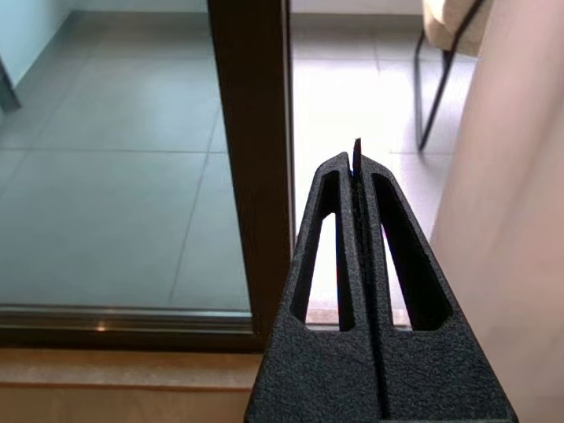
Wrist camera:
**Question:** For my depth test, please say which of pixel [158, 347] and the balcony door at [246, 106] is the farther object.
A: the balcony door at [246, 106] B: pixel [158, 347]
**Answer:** B

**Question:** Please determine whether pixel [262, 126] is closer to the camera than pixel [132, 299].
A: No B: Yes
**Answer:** B

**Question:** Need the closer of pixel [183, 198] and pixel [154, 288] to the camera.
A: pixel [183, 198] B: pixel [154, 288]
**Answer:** A

